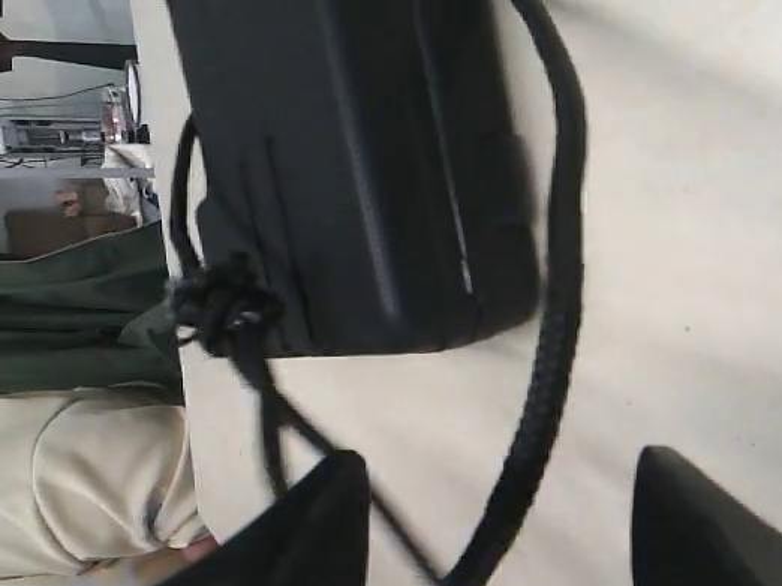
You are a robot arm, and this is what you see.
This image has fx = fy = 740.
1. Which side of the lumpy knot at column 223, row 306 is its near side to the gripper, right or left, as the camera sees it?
right
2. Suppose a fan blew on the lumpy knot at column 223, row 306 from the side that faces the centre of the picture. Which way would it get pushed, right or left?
left
